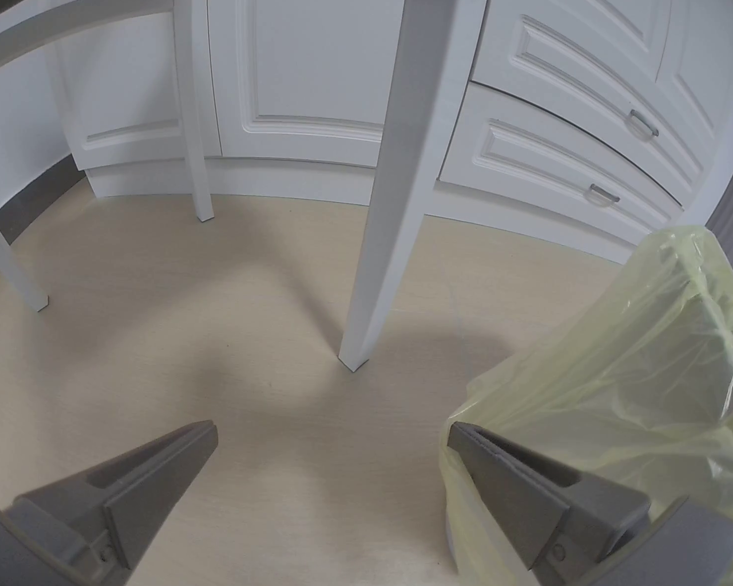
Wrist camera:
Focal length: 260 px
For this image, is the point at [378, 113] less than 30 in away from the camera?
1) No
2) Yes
2
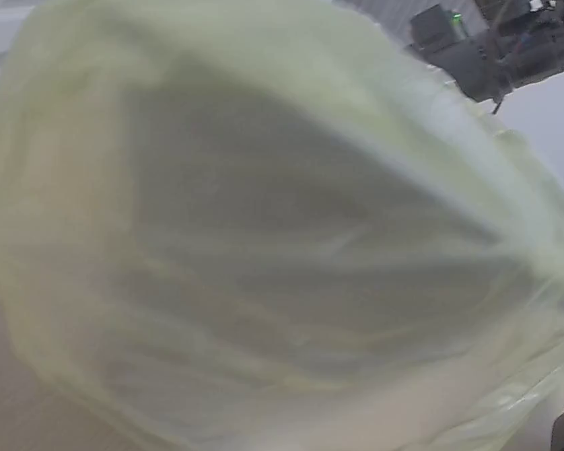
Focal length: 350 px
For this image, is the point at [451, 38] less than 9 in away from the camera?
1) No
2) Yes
1
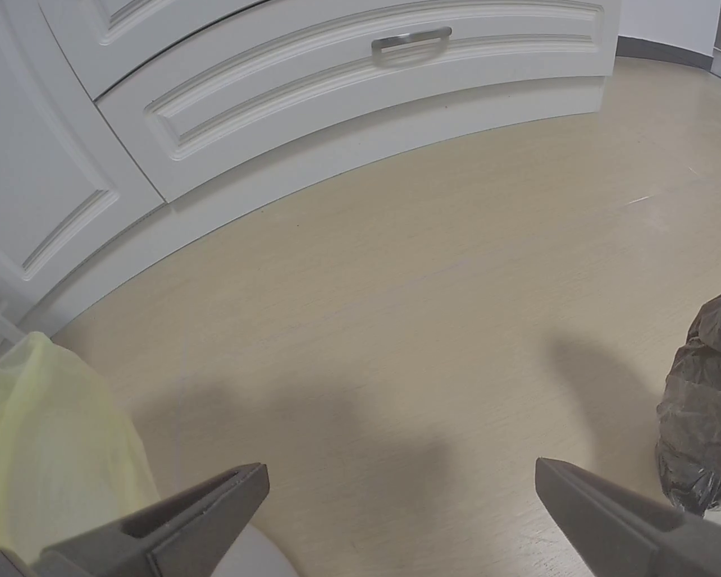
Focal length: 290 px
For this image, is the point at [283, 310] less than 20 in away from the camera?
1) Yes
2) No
1
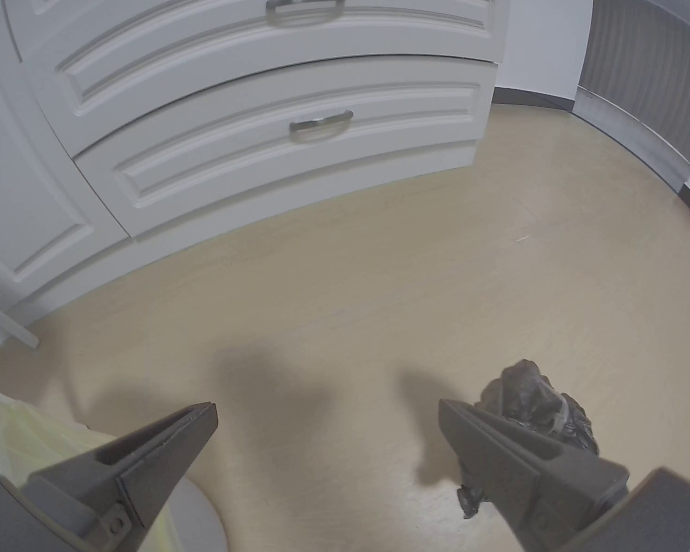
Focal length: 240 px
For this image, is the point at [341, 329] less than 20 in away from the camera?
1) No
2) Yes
2
